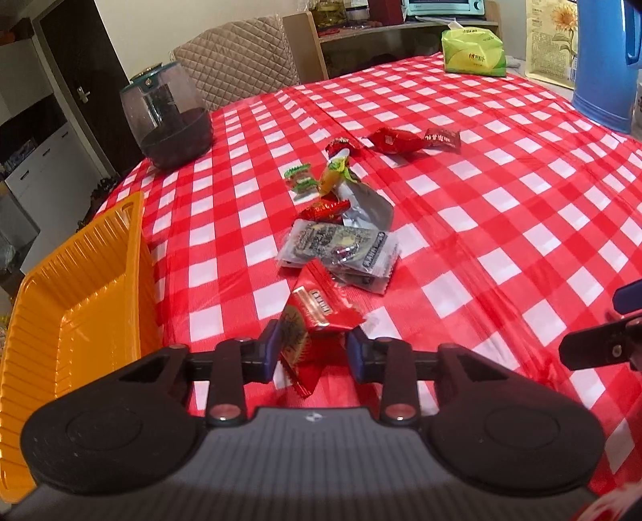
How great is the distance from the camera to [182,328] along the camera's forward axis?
0.22 meters

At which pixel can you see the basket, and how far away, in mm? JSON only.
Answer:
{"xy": [80, 301], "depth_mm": 277}

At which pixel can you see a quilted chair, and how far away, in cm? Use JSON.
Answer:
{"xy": [236, 60], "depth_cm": 92.7}

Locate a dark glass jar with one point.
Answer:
[168, 116]

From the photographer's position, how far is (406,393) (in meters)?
0.07

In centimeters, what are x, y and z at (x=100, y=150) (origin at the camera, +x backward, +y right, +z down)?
(-241.3, -222.1, -107.2)

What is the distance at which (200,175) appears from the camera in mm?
390

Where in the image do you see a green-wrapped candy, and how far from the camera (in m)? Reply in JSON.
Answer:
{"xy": [301, 178], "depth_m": 0.299}

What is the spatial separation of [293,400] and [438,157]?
0.28 meters

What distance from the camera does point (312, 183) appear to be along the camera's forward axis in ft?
0.97

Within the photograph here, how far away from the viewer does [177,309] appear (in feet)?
0.76

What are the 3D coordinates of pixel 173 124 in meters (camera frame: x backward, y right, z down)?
(-0.382, -0.209, -0.192)

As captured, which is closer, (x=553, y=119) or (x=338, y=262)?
(x=338, y=262)

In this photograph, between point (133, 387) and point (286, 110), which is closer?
point (133, 387)

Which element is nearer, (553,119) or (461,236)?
(461,236)

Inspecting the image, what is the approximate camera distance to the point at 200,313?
0.23m

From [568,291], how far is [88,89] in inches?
136.46

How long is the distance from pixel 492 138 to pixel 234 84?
1.00 m

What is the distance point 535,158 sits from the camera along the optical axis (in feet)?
0.84

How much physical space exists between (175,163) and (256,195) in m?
0.20

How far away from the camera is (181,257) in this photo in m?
0.28

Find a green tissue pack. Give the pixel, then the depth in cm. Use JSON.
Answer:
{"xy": [473, 52], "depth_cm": 43.0}

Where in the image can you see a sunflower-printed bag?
[551, 43]
